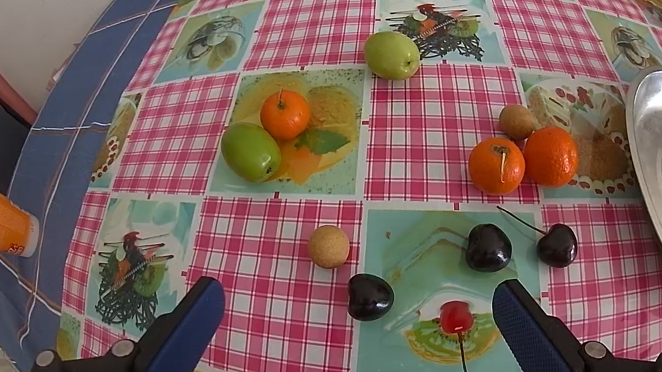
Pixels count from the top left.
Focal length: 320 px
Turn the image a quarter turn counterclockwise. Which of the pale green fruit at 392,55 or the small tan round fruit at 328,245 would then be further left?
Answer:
the pale green fruit
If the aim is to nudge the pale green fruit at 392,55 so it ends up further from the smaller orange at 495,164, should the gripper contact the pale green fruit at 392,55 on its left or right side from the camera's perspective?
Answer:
right
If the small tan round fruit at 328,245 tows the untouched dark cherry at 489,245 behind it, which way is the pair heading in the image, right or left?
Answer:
left
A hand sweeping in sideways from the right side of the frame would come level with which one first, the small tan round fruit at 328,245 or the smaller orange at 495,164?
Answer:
the smaller orange
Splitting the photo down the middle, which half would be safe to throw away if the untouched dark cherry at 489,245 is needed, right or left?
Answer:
left
